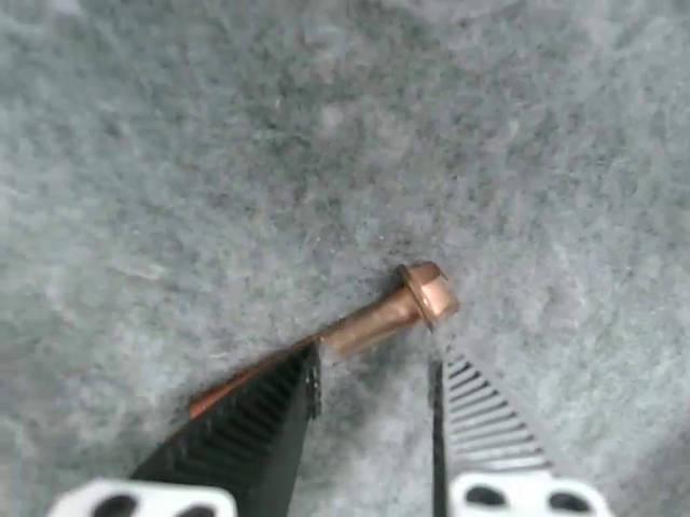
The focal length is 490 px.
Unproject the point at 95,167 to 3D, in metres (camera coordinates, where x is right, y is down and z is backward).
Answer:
(-0.049, -0.018, -0.096)

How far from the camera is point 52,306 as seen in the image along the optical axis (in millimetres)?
104

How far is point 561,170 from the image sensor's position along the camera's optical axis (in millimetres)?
131

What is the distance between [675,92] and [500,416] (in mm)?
104

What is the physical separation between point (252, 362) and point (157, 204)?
0.047 meters

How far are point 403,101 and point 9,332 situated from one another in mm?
99

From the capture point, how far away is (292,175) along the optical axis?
4.28 inches

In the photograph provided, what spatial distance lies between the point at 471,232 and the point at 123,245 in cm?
8.6

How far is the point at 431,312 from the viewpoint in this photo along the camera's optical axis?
12.6cm

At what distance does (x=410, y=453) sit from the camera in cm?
15.9

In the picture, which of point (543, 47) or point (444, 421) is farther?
point (543, 47)

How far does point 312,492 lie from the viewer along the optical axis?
0.151 metres

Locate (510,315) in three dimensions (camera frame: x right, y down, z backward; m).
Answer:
(0.050, 0.017, -0.147)

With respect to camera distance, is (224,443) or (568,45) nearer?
(224,443)

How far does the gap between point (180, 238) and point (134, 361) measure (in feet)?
0.108

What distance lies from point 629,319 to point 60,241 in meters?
0.169

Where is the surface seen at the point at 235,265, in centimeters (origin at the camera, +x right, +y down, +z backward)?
(-2.6, 0.2, -11.3)

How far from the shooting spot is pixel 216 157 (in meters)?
0.102

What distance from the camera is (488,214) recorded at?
0.130m

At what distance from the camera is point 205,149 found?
0.101m

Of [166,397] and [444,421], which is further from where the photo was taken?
[166,397]
